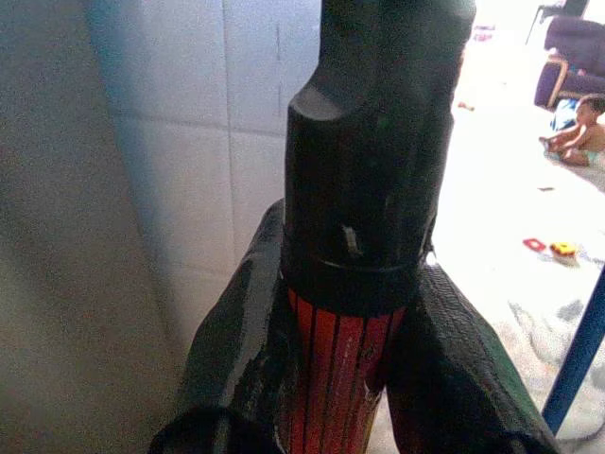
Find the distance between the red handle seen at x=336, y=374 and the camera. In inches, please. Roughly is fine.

around 3 in

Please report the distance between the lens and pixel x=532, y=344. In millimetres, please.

around 1148 mm

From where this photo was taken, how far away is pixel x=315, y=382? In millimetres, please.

around 71 mm

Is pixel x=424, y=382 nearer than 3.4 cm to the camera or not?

no

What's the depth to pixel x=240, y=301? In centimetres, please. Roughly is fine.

around 6 cm

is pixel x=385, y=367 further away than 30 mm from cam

yes

